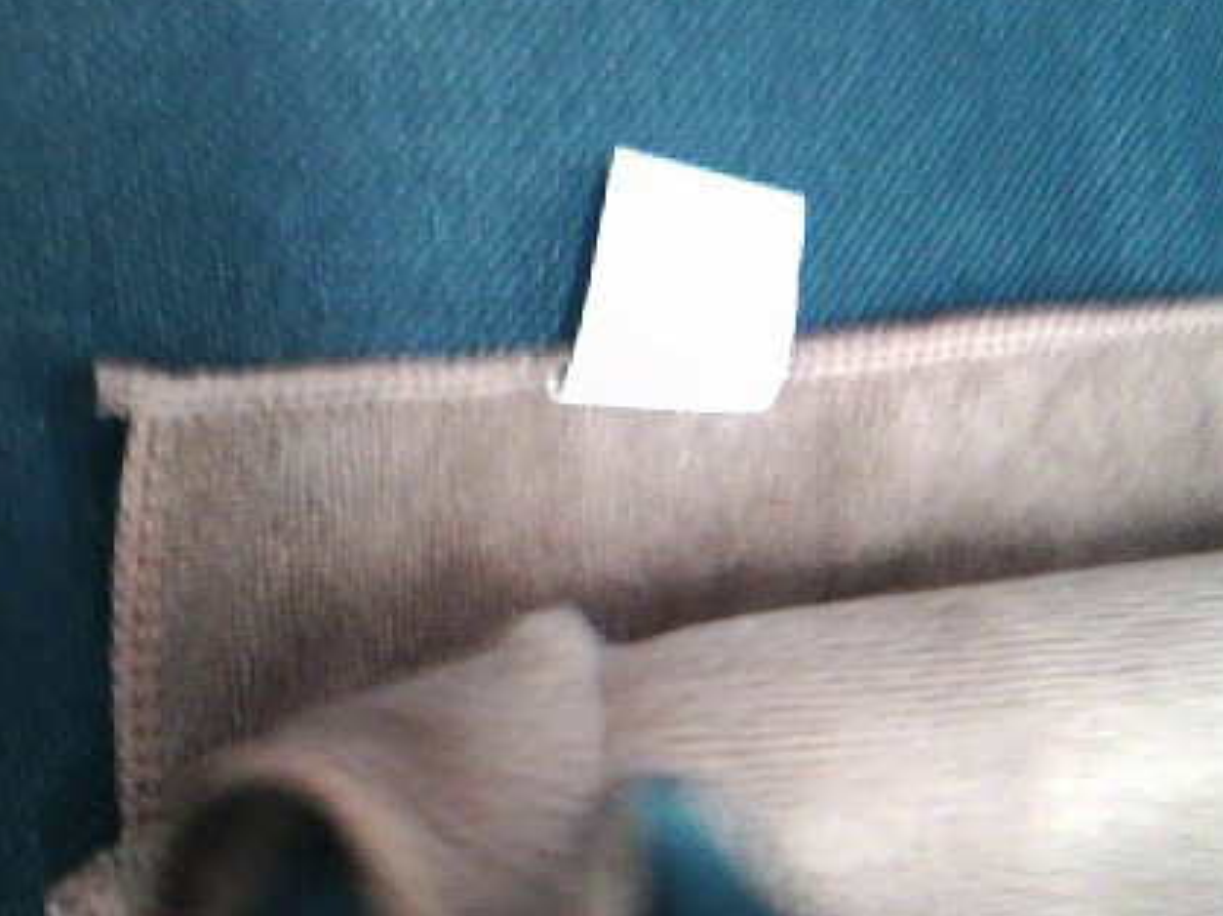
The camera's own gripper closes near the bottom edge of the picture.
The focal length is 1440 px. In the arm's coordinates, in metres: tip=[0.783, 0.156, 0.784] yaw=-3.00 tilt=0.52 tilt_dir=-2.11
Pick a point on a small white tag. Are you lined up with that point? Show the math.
Small white tag: pixel (680, 285)
Going straight down, the gripper lands at: (348, 787)
Offset right in the picture ≈ 0.043 m
Offset up in the picture ≈ 0.063 m
Picture right, in the arm's axes = (cos(yaw), sin(yaw)) = (cos(-3.00), sin(-3.00)) = (-0.990, -0.141)
Picture up, in the arm's axes = (-sin(yaw), cos(yaw)) = (0.141, -0.990)
Move = offset right × picture right + offset up × picture up = 0.043 × (-0.990, -0.141) + 0.063 × (0.141, -0.990) = (-0.034, -0.068) m
Goal = tip + move = (0.783, 0.156) + (-0.034, -0.068) = (0.749, 0.088) m
Distance to move = √((-0.034)² + (-0.068)²) = 0.076 m
Lined up (within 0.02 m)? 0.076 ≥ 0.02, so no
